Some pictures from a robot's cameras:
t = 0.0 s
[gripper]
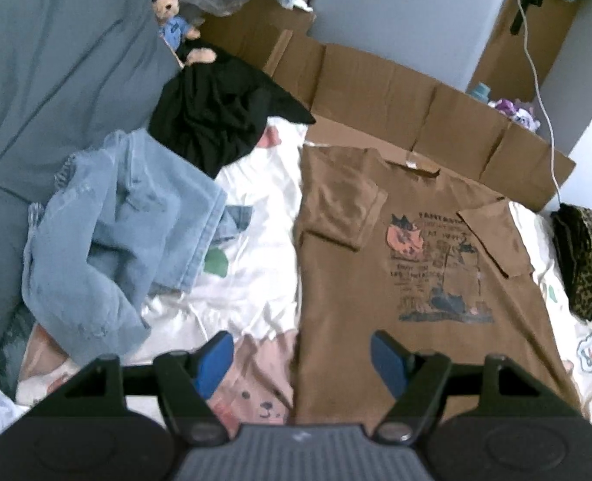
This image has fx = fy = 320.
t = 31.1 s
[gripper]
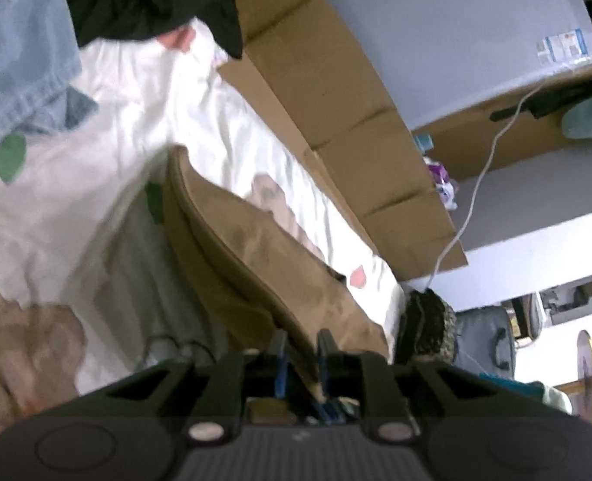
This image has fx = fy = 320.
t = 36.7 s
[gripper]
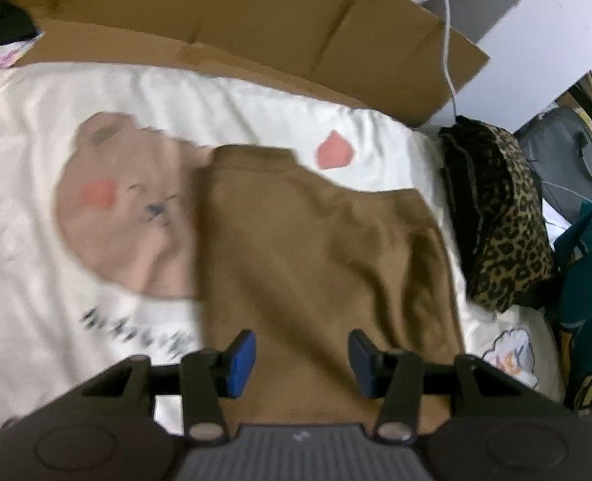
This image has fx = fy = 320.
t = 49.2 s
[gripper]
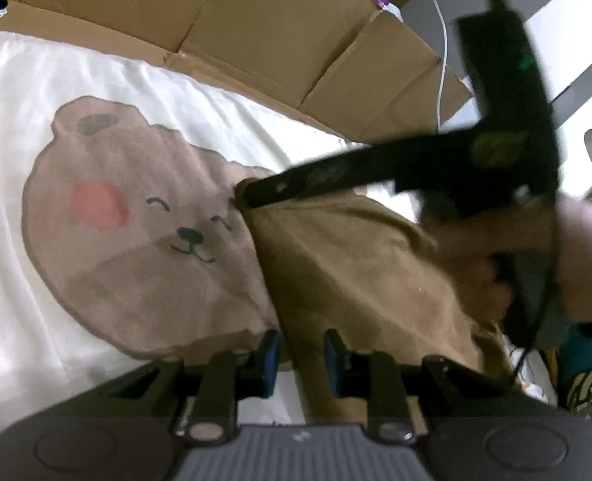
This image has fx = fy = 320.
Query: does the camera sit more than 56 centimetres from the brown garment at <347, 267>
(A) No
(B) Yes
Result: A
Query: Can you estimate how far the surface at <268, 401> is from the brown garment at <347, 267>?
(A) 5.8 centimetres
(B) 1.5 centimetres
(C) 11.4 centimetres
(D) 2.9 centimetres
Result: C
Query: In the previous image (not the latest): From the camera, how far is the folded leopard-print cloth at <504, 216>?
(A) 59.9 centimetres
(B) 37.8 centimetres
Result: B
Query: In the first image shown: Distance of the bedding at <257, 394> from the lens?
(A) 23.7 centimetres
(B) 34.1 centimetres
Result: B
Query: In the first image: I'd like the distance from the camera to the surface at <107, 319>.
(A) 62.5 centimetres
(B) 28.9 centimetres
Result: B
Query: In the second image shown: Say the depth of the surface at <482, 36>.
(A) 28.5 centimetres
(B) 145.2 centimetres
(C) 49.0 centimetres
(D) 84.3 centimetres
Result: C
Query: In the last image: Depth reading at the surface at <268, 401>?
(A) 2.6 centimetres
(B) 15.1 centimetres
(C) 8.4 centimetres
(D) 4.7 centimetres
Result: B
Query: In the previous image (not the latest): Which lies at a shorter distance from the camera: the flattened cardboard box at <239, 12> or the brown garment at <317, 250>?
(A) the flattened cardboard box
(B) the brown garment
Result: B
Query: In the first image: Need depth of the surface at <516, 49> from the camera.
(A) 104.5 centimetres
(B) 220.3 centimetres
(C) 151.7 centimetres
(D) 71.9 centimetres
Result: D
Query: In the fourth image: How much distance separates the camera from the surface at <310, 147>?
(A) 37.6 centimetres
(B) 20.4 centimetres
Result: A
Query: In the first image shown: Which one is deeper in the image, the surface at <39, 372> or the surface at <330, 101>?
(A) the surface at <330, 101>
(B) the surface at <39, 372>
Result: A
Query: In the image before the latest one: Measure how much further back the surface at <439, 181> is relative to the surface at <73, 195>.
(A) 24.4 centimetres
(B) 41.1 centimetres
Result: A
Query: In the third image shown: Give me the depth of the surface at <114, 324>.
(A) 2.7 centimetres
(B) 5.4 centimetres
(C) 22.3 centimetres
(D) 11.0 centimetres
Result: C
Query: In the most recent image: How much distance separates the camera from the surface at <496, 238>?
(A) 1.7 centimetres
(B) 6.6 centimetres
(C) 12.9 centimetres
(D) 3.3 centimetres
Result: C
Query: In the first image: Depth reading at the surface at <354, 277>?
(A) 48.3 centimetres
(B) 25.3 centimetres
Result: A
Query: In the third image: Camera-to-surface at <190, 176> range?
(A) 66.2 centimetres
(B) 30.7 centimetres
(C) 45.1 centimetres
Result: B
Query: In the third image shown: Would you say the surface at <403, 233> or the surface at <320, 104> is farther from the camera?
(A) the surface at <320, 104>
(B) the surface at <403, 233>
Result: A
